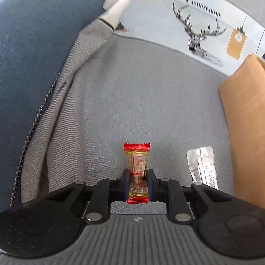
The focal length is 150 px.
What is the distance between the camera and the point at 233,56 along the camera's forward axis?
391mm

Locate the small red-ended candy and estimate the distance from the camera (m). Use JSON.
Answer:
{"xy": [137, 169], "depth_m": 0.150}

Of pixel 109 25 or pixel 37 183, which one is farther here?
pixel 109 25

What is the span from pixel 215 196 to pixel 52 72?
0.21 meters

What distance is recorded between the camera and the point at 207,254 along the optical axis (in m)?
0.04

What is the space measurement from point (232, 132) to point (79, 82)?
0.29 m

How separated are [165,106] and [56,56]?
186mm

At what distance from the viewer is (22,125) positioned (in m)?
0.13

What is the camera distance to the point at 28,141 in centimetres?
14.4

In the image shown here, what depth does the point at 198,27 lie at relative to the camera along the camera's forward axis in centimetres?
36.2

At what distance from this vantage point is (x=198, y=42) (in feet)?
1.24

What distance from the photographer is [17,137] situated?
0.404ft

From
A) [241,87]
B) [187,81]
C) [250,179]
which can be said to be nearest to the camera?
[250,179]

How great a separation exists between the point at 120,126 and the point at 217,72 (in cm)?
31.4

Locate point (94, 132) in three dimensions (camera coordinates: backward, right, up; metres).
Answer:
(-0.202, -0.052, 0.001)

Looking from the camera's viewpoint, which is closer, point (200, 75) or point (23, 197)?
point (23, 197)

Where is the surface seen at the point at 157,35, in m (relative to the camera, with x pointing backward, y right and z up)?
(-0.345, 0.066, 0.264)

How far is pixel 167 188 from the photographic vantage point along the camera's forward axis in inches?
3.68
